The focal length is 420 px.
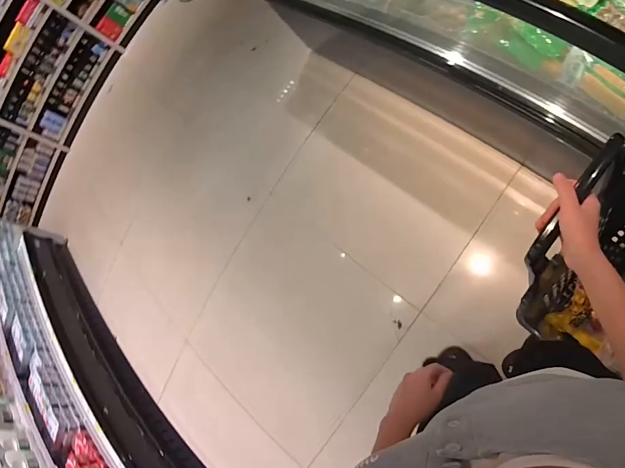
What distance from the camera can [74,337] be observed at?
5.875 feet

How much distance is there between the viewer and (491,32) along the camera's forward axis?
859 mm

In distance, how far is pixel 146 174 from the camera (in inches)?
77.16

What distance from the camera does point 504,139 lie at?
4.139ft

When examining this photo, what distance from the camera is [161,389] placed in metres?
1.761

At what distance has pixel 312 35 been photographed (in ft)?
5.110

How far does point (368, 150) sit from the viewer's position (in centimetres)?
148.4

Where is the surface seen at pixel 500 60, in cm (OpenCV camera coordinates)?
(42.0, -41.6, 85.4)

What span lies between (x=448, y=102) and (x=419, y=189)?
0.321 m

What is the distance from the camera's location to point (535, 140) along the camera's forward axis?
1208 mm

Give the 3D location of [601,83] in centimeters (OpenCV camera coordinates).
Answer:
(60.7, -34.1, 71.0)

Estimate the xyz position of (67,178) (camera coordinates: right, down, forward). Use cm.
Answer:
(-168.1, -34.6, 244.4)

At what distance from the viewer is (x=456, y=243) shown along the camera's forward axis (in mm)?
1293
